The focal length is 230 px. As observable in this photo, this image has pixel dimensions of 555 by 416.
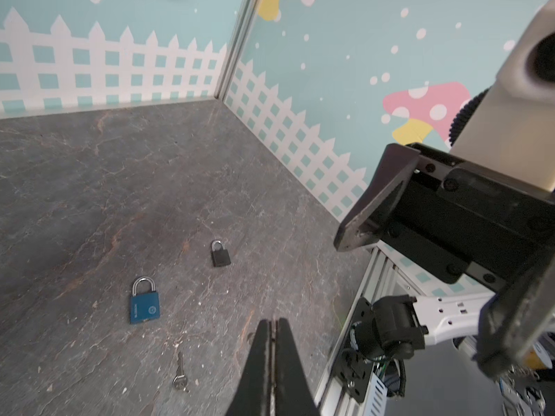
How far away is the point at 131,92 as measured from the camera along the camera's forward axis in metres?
0.597

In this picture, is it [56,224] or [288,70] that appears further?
[288,70]

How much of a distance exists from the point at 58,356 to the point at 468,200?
1.435 ft

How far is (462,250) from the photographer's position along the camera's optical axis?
15.3 cm

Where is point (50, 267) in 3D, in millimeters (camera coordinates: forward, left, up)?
(320, 321, -78)

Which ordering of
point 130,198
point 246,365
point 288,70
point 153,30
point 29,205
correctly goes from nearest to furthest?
1. point 246,365
2. point 29,205
3. point 130,198
4. point 153,30
5. point 288,70

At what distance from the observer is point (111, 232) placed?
38.6 centimetres

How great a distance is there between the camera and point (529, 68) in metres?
0.106

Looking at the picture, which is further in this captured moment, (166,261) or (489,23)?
(489,23)

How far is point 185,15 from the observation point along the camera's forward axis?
1.853 feet

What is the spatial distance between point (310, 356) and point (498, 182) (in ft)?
1.354

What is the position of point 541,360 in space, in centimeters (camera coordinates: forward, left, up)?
(71.9, -77.6, -41.9)

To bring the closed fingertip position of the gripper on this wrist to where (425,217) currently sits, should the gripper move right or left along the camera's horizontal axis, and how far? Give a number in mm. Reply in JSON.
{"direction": "right", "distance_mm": 106}

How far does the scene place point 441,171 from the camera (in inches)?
5.82

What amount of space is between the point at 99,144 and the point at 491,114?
0.598m

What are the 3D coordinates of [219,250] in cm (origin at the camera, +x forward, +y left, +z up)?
(46.2, 11.5, -7.7)

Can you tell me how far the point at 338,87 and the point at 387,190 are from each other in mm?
592

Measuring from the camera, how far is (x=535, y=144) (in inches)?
4.67

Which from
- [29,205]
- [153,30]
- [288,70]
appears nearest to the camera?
[29,205]

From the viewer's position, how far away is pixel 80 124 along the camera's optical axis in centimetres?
47.2

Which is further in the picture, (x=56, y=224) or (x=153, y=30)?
(x=153, y=30)

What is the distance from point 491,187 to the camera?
0.423ft

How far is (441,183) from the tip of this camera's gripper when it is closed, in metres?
0.136

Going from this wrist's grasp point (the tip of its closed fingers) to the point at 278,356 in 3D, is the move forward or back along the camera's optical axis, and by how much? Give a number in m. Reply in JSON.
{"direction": "back", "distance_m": 0.021}

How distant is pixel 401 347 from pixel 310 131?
0.553 m

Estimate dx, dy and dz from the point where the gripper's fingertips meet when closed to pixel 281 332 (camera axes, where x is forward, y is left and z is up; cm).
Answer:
(-1.1, -0.5, 0.6)

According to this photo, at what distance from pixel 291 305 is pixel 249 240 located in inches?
6.04
